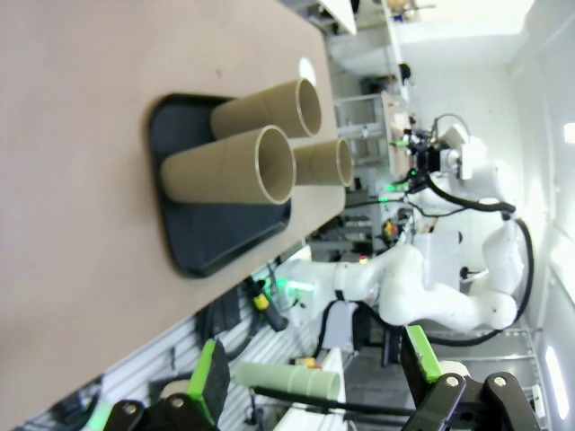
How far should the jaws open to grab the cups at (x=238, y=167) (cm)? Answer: 7.5 centimeters
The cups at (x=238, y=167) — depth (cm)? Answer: 32.7 centimeters
